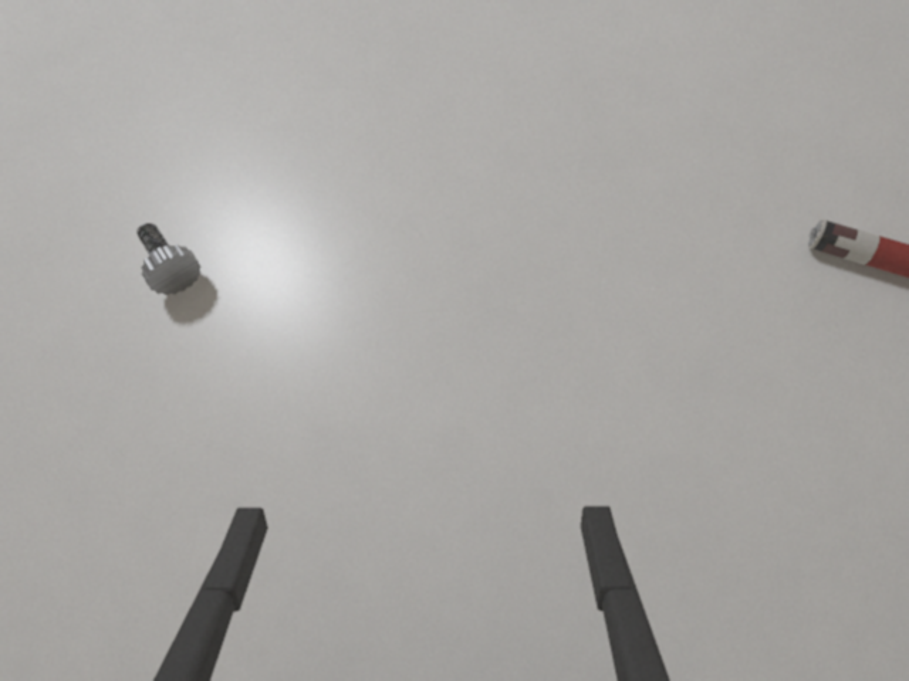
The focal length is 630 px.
In a straight line, how far is the bolt from the fingertips? Tell me briefly.
The gap is 139 mm.
Move the end effector until it points at the battery — how far in each direction, sideways and vertical? Tell me briefly.
142 mm right and 23 mm up in the gripper frame.
For alignment with the spot at pixel (767, 224), what lateral step should the arm take? Tell me briefly.
Probably 119 mm right.
which direction should the robot hand go, and how much, to face the spot at pixel (472, 156) straight on
Tell me briefly.
Move 12 mm right and 37 mm up.
Please estimate the fingertips' distance from the spot at pixel (810, 362). Tell me briefly.
That's about 141 mm.
how far ahead of the gripper tips is the battery along its axis
Tell me briefly.
Around 99 mm forward.
